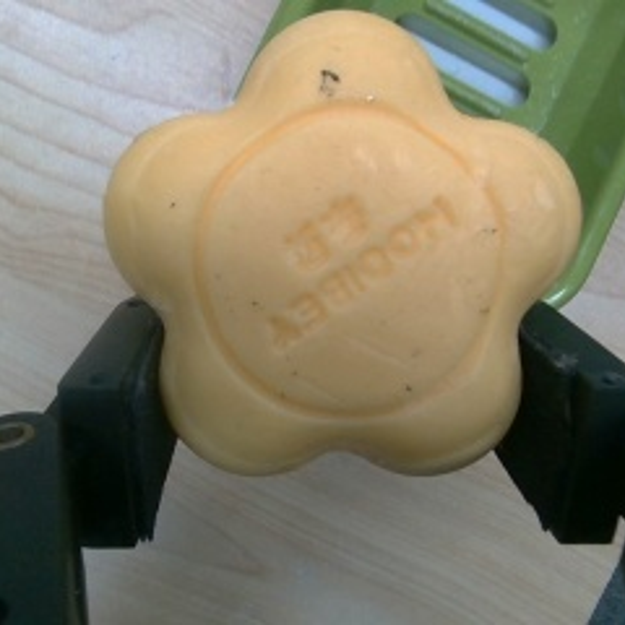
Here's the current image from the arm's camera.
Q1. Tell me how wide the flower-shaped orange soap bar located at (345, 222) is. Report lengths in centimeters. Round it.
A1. 6

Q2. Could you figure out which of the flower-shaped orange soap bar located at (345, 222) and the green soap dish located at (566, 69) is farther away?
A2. green soap dish

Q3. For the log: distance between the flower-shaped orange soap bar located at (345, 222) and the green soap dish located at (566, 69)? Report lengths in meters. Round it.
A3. 0.13

